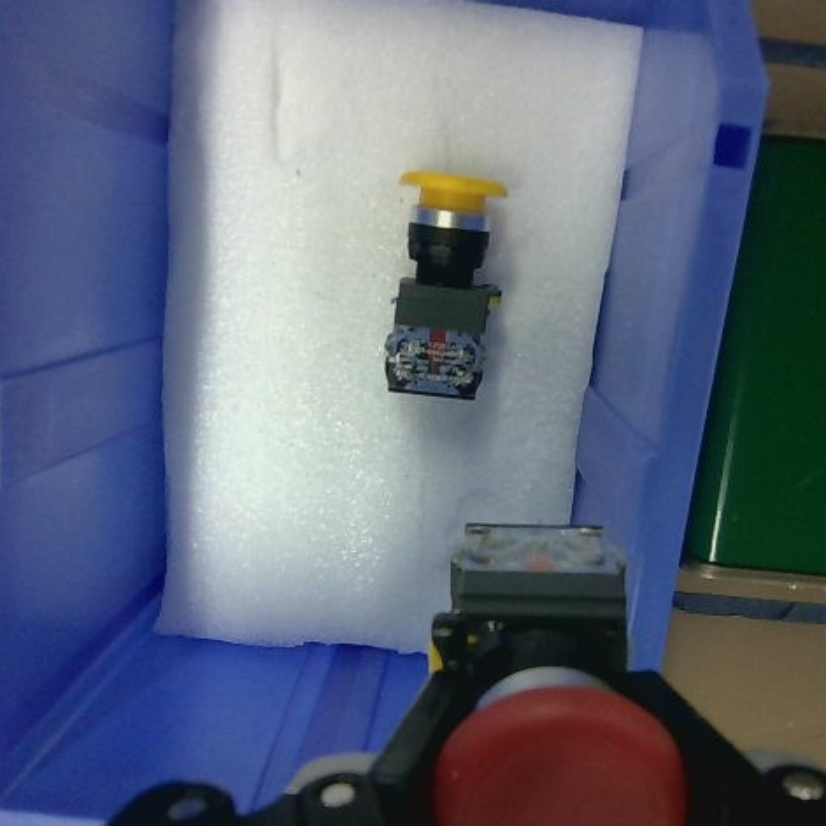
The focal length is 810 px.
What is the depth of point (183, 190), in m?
0.309
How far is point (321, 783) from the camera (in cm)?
11.5
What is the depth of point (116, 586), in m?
0.307
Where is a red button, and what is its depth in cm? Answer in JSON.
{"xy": [565, 763], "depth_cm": 11.6}
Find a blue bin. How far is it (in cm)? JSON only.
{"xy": [81, 709], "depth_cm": 28.5}
